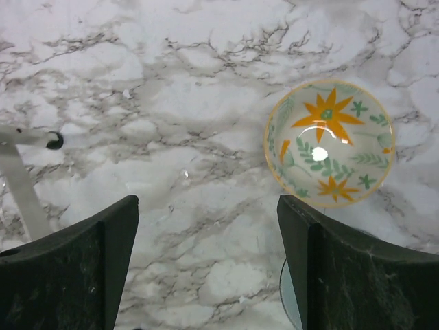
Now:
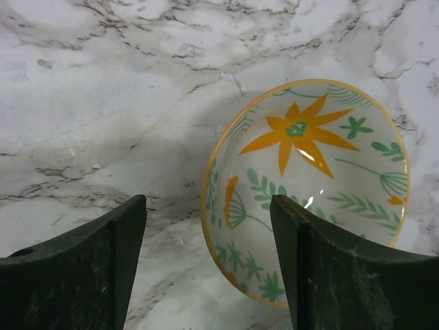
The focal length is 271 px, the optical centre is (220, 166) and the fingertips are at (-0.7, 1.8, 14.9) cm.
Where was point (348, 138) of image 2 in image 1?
[357, 117]
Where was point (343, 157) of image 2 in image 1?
[357, 131]
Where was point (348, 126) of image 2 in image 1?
[354, 108]
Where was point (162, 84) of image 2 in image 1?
[251, 92]
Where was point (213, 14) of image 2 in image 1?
[280, 57]
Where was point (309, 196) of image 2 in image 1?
[337, 157]
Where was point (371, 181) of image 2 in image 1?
[373, 142]
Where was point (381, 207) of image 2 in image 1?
[379, 156]
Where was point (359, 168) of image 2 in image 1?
[366, 136]
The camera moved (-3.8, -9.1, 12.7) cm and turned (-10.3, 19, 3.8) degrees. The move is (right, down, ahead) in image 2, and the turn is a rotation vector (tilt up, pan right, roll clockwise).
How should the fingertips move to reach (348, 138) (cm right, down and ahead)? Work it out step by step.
Same point in image 1: (357, 117)
Lens distortion: small
With the camera's turn undone = (357, 117) rotated by (10.3, -19, -3.8) degrees = (256, 66)
Parallax in x = 256 - 348 = -92 px
Pixels from centre = 256 - 220 = 36 px
Depth = (focal length * move right - pixels from centre * move ahead) / parallax = (271 * (-3.8) - 36 * 12.7) / (-92) = (-1029.8 - 457.2) / (-92) = -1487 / (-92) = 16.2 cm
Right of the camera = (x - centre x) * depth / focal length = (348 - 220) * 16.2 / 271 = 7.7 cm
Down from the camera = (y - centre y) * depth / focal length = (138 - 166) * 16.2 / 271 = -1.7 cm
From the fingertips = (right, down, depth) - fingertips = (7.7, -1.7, 16.2) - (-0.7, 1.8, 14.9) = (8.4, -3.5, 1.3) cm
Between the fingers? no
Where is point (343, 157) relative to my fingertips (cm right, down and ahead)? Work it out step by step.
Same point in image 1: (357, 131)
Lens distortion: small
With the camera's turn undone = (357, 131) rotated by (10.3, -19, -3.8) degrees = (256, 80)
Parallax in x = 256 - 343 = -87 px
Pixels from centre = 256 - 220 = 36 px
Depth = (focal length * move right - pixels from centre * move ahead) / parallax = (271 * (-3.8) - 36 * 12.7) / (-87) = (-1029.8 - 457.2) / (-87) = -1487 / (-87) = 17.1 cm
Right of the camera = (x - centre x) * depth / focal length = (343 - 220) * 17.1 / 271 = 7.8 cm
Down from the camera = (y - centre y) * depth / focal length = (157 - 166) * 17.1 / 271 = -0.6 cm
From the fingertips = (right, down, depth) - fingertips = (7.8, -0.6, 17.1) - (-0.7, 1.8, 14.9) = (8.5, -2.4, 2.2) cm
Between the fingers? no
